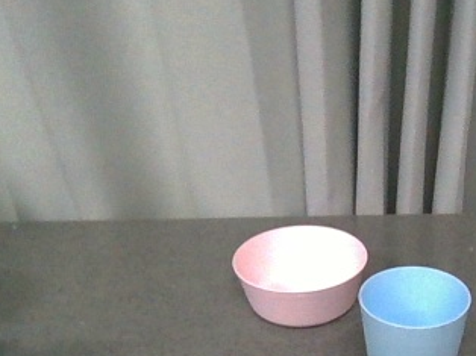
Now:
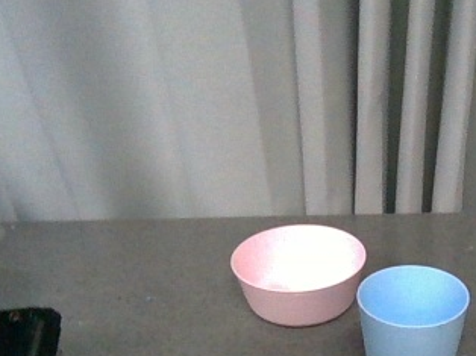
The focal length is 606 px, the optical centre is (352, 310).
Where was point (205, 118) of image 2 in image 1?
[206, 119]
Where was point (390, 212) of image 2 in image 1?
[391, 213]
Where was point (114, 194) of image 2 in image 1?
[115, 194]
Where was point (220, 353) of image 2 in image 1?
[222, 353]
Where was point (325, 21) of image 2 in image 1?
[326, 23]
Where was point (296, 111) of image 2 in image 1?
[297, 112]
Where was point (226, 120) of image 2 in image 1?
[228, 121]
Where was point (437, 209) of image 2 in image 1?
[438, 210]
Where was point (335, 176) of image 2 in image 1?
[336, 177]
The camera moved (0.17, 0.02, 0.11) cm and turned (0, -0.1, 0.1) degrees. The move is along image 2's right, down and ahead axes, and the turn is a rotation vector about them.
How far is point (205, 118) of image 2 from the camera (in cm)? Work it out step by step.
In image 1: (206, 119)
Lens distortion: small
With the camera's turn undone = (206, 119) rotated by (0, 0.1, -0.1) degrees = (207, 119)
Disparity in x = 207 - 205 = 2 px, too small to triangulate
Estimated depth ≈ 66.0 cm
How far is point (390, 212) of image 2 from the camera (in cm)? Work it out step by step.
In image 1: (391, 213)
Lens distortion: small
With the camera's turn undone = (391, 213) rotated by (0, 0.1, -0.1) degrees = (392, 213)
Disparity in x = 392 - 390 = 2 px, too small to triangulate
Estimated depth ≈ 73.3 cm
